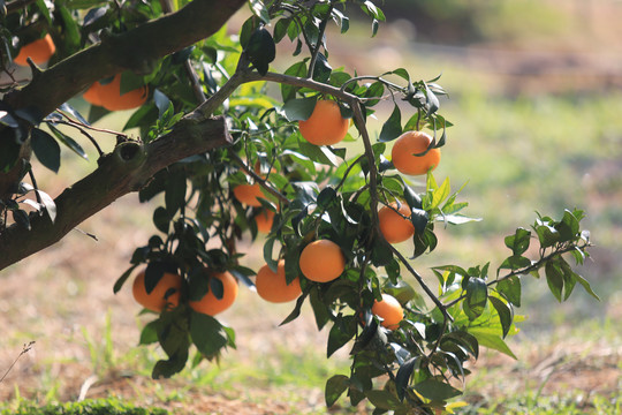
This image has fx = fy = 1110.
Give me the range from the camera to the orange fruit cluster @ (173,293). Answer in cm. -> 185.9 centimeters.
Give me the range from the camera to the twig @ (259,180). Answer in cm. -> 175.1 centimeters.
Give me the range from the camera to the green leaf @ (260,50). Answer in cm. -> 159.2 centimeters.
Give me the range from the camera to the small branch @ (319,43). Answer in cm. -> 162.1 centimeters.
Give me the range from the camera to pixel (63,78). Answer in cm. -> 152.8 centimeters.
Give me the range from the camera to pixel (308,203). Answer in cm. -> 163.5 centimeters.
